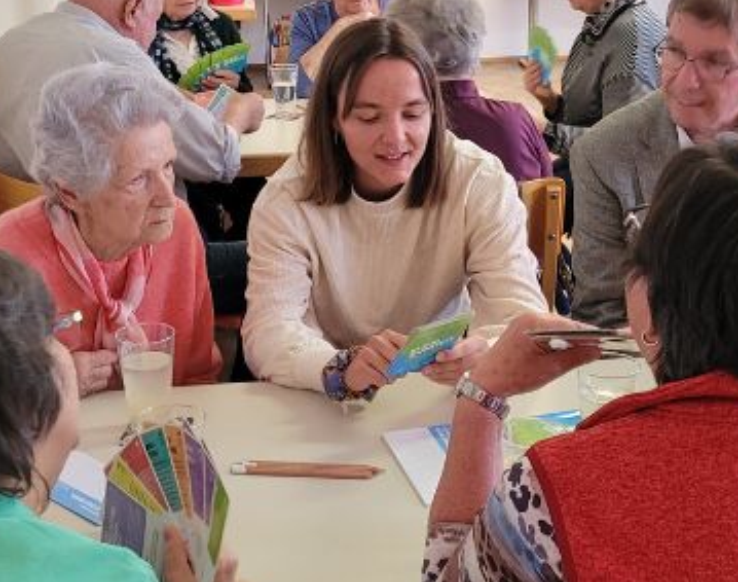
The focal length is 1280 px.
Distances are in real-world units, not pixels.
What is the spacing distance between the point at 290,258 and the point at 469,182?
384mm

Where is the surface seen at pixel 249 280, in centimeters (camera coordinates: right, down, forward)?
(-22, -2, 237)

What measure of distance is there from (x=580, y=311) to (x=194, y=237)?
33.7 inches

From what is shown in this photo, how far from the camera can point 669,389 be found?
1.19 meters

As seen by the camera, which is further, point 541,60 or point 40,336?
point 541,60

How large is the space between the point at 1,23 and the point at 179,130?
1.16 m

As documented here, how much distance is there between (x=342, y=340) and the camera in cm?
250

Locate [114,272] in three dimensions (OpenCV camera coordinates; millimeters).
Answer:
(-472, -35, 2366)

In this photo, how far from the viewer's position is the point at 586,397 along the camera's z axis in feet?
6.61

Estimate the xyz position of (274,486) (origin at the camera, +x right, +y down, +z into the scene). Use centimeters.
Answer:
(-13, 27, 181)

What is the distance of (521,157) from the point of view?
11.5 feet

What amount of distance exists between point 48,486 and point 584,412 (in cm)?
97

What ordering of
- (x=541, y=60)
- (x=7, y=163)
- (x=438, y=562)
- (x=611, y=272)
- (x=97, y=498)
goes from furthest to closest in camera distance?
(x=541, y=60) > (x=7, y=163) > (x=611, y=272) > (x=97, y=498) > (x=438, y=562)

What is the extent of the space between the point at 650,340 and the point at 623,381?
73cm

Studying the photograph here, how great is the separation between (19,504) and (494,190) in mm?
1479

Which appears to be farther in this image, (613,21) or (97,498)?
(613,21)

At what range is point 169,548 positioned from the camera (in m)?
1.40

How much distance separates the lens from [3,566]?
3.53 feet

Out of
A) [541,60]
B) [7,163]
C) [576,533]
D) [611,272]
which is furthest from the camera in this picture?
[541,60]

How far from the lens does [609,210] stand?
275cm

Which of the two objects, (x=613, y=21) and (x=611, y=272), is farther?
(x=613, y=21)

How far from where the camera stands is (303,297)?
2.37 meters

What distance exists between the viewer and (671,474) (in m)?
1.15
